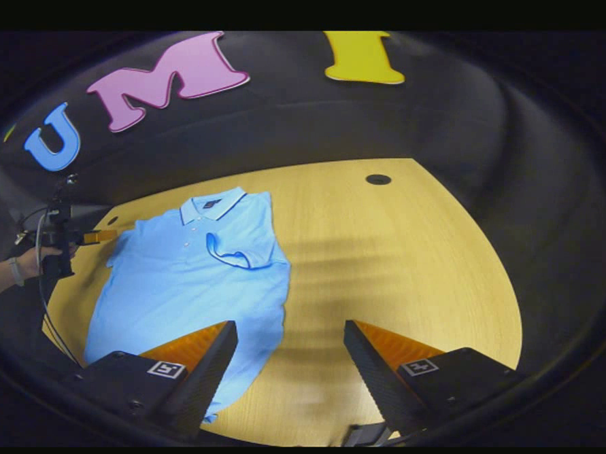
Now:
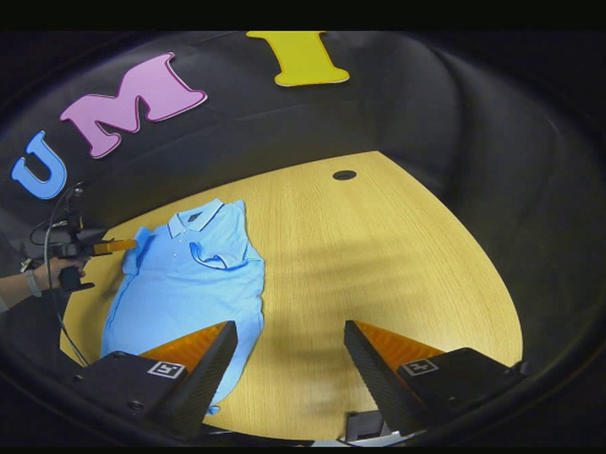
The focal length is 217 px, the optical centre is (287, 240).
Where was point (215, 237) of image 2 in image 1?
[235, 230]
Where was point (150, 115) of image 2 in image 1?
[183, 92]
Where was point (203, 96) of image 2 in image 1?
[245, 78]
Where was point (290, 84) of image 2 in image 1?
[341, 78]
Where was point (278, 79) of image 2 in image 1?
[329, 71]
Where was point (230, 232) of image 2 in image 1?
[253, 226]
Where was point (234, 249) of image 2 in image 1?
[259, 247]
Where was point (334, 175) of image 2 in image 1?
[367, 178]
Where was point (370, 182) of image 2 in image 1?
[403, 190]
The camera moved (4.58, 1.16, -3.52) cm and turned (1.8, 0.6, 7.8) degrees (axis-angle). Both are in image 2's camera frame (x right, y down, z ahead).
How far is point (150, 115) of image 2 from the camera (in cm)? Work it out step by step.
In image 1: (183, 92)
Lens distortion: too large to triangulate
Depth ≈ 36.4 cm
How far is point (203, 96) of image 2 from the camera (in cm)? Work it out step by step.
In image 1: (245, 78)
Lens distortion: too large to triangulate
Depth ≈ 36.4 cm
